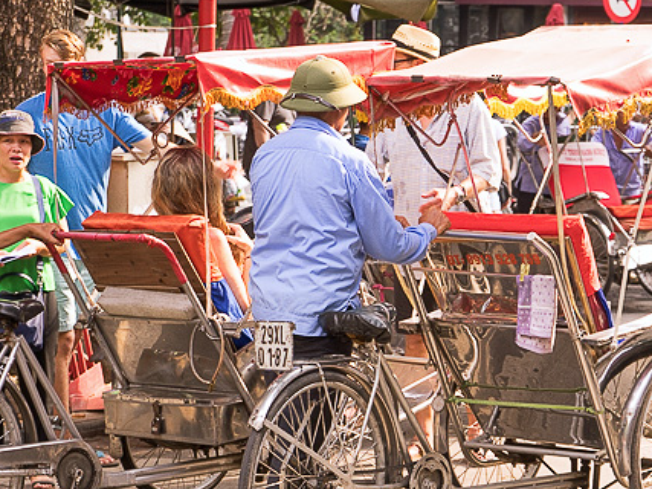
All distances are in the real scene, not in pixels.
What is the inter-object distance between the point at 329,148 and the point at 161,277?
1088mm

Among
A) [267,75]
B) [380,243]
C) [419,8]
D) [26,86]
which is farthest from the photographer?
[419,8]

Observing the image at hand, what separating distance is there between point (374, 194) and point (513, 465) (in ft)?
7.08

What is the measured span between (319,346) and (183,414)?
1.07m

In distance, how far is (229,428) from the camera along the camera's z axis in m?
11.5

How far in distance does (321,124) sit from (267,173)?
0.89 feet

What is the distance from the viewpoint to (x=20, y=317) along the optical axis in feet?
36.8

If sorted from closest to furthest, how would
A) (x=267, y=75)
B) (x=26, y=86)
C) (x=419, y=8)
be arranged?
1. (x=267, y=75)
2. (x=26, y=86)
3. (x=419, y=8)

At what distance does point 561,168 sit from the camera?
26.3 metres

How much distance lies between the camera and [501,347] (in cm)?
1159

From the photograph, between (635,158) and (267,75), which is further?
(635,158)

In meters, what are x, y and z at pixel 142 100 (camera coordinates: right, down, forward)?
(-0.83, -0.66, 13.20)

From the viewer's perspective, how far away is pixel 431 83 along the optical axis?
38.5 ft

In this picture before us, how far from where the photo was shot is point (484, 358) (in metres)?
11.7

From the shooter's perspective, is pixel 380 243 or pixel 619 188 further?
pixel 619 188

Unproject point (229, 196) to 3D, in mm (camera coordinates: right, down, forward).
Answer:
(-944, -472, 28422)

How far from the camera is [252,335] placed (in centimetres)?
1194

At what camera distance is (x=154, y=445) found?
12.1m

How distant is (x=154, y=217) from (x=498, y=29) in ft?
173

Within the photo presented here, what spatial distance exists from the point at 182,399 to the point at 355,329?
1521mm

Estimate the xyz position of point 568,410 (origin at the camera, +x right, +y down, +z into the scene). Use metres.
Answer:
(0.96, 0.65, 11.42)

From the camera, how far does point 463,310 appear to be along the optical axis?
464 inches

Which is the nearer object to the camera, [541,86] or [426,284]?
[541,86]
